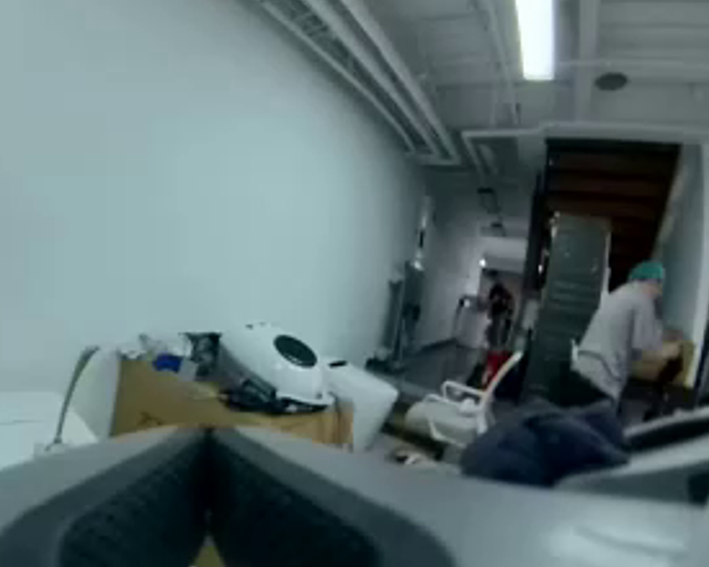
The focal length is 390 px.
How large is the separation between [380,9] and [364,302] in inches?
96.99

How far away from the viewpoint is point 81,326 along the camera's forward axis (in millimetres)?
1264

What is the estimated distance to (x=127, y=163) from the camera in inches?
52.18

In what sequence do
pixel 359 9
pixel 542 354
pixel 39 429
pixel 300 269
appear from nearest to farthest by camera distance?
1. pixel 39 429
2. pixel 359 9
3. pixel 300 269
4. pixel 542 354

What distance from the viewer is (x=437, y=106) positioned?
3.821 meters

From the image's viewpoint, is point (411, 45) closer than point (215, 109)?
No

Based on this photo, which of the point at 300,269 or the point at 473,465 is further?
the point at 300,269

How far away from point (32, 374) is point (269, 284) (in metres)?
1.468

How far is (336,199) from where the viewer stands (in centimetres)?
296.2

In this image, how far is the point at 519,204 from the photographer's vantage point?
5131 millimetres

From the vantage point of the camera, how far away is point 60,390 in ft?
4.001

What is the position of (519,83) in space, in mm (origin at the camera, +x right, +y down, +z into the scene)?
(1534, -1653, 3299)

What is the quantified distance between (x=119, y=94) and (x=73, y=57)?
9.55 inches

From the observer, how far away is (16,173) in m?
0.921

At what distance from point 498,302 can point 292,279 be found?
338.6 centimetres

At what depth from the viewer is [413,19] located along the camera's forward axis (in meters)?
2.544

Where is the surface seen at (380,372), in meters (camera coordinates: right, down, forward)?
(0.284, 0.920, 4.240)

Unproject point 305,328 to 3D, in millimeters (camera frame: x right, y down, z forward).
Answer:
(-342, 329, 2859)

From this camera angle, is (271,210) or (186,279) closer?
(186,279)

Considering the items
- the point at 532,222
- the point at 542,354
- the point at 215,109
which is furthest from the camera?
the point at 532,222

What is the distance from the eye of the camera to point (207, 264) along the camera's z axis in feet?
6.068

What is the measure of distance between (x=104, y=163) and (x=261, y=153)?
3.306ft

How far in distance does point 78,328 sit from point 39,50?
1.095 metres
